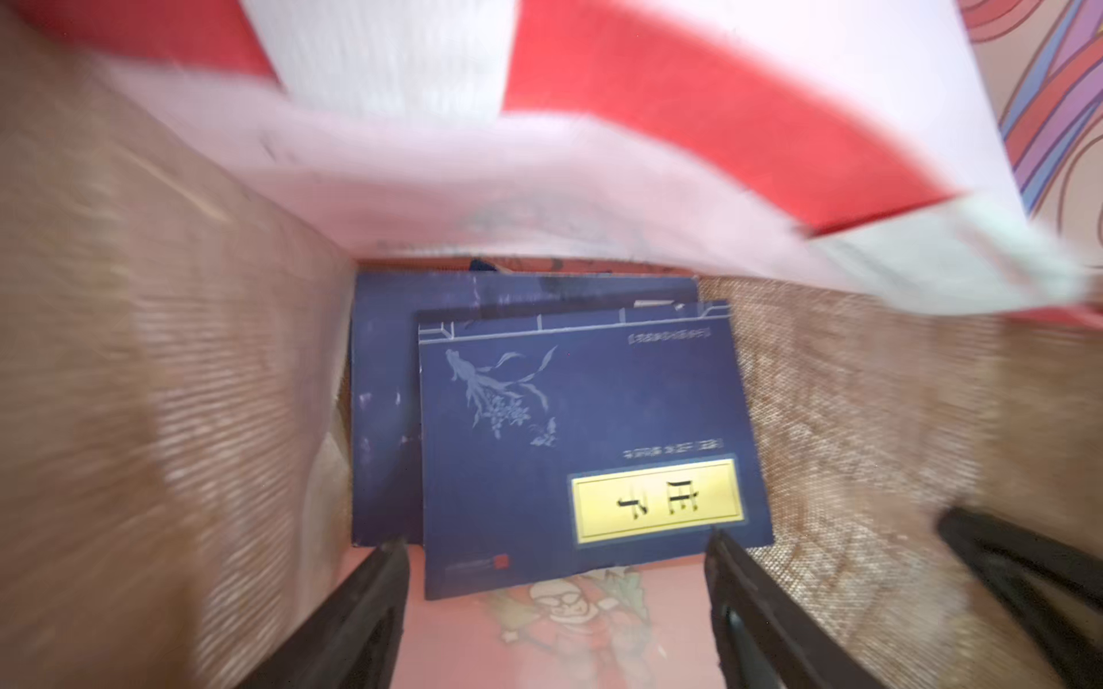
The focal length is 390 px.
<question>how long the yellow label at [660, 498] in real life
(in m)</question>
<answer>Roughly 0.092 m</answer>
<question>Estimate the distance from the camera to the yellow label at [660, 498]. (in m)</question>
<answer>Roughly 0.211 m</answer>
